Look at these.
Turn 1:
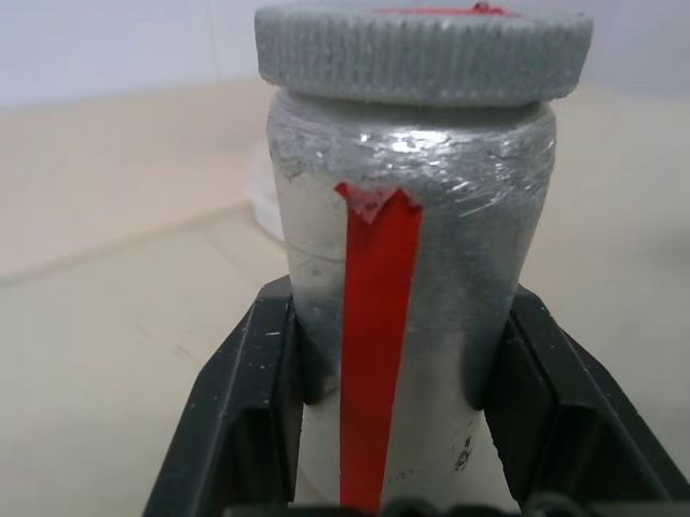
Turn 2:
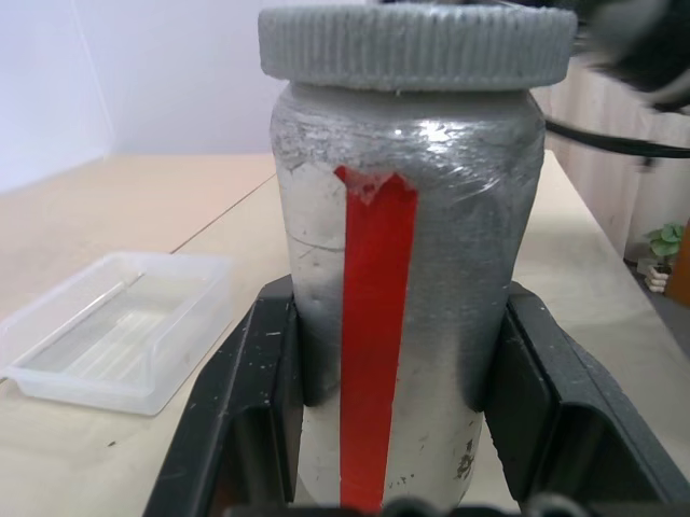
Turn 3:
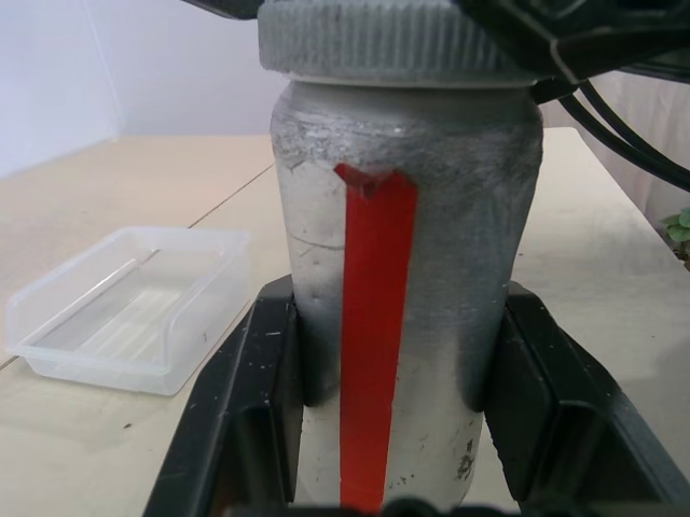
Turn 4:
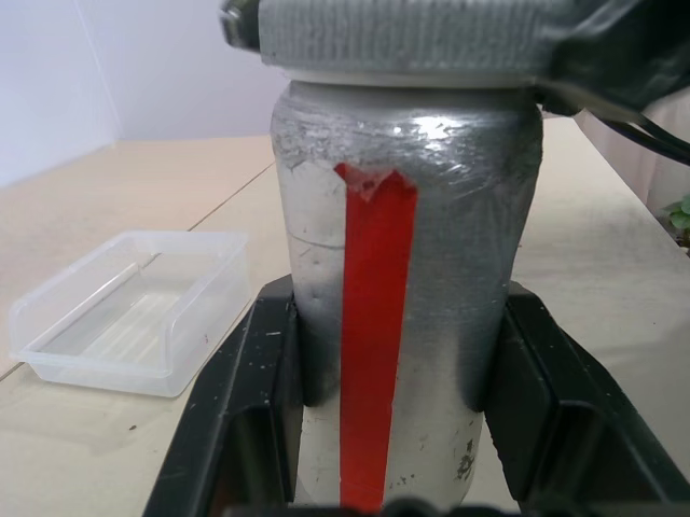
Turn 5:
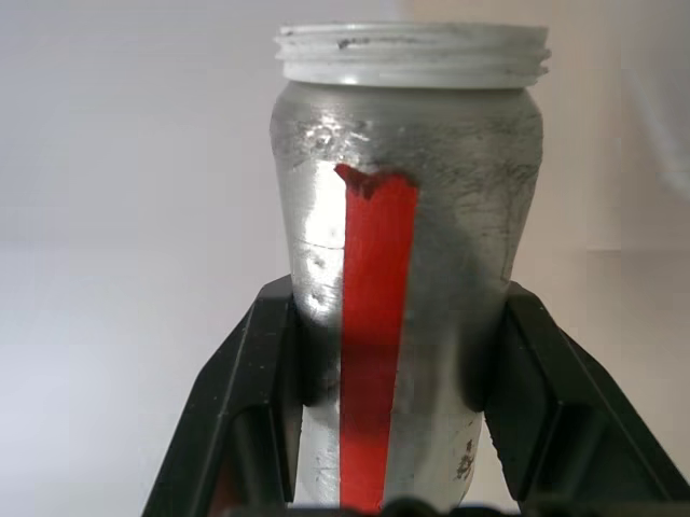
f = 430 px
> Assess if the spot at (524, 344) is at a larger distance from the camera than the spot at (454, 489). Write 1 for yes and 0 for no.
0
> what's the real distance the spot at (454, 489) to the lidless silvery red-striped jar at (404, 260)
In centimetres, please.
6.4
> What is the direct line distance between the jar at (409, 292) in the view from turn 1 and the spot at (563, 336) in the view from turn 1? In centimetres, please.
2.9
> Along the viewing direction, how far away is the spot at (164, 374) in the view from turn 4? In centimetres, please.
20.7
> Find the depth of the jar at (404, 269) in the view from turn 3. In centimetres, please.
6.1
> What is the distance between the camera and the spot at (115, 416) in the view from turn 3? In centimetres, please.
20.3
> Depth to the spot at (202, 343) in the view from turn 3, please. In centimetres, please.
23.4
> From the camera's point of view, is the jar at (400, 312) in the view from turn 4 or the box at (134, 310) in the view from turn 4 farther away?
box
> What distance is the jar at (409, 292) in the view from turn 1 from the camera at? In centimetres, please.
6.0
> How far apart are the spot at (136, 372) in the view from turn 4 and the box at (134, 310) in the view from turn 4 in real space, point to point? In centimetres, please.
8.0
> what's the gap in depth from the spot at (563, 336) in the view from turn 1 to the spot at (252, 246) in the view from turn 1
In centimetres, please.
16.0
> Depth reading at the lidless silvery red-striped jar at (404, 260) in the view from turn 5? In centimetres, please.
6.0
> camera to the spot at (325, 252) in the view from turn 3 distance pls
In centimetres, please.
6.5
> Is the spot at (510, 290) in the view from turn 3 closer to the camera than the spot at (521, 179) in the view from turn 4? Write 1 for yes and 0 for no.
0
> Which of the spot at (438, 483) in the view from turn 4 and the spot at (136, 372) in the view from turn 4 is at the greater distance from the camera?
spot at (136, 372) in the view from turn 4
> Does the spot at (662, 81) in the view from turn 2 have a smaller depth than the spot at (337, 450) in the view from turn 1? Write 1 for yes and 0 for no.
0
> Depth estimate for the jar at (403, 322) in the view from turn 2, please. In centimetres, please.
6.6
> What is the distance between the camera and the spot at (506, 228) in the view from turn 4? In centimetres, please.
6.2
